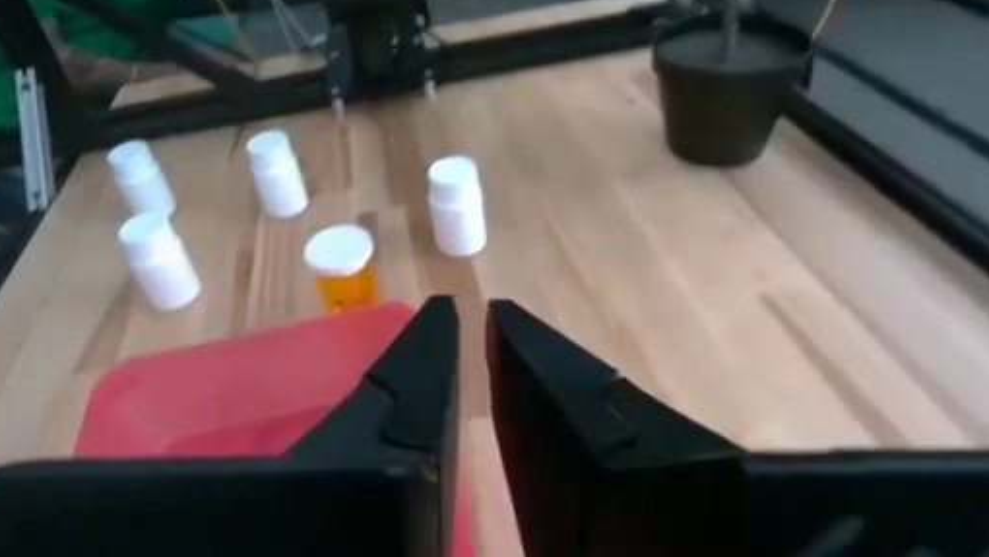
Query: What's the span of the bottle at <458, 222> along its longest direction? I need it in cm.
Result: 8 cm
Query: Tell me the width of the bottle at <458, 222> in the real world. I need it in cm.
Result: 4 cm
